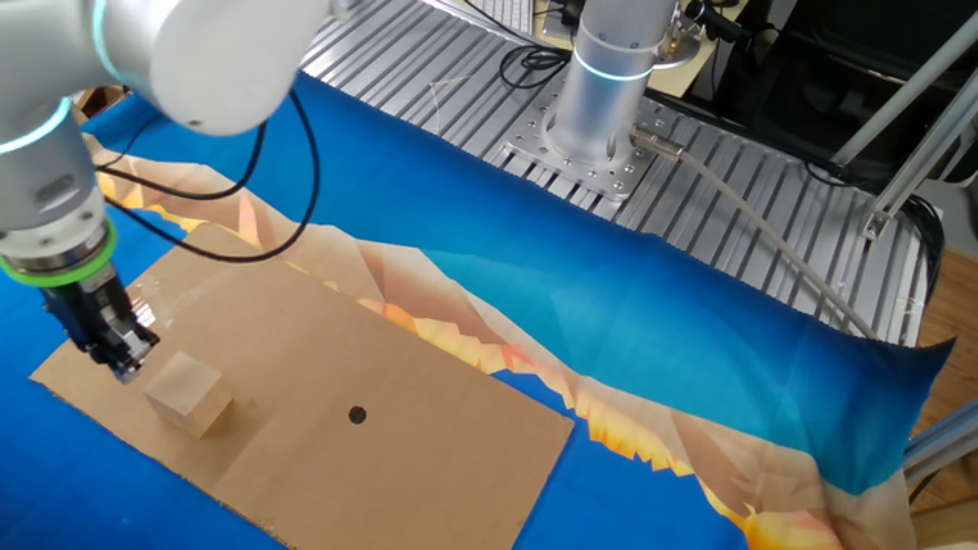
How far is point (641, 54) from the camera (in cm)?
98.7
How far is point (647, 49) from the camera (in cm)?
98.5
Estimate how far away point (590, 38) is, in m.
0.996
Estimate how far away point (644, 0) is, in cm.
91.9
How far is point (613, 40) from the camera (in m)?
0.972
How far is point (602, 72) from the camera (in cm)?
101.5
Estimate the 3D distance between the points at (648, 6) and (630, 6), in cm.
2.4
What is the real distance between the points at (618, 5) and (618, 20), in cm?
2.1
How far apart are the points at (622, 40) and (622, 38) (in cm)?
0.2
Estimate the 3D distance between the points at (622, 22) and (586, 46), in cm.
7.7
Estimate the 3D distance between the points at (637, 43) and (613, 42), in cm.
3.4
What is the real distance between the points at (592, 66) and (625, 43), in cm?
6.6
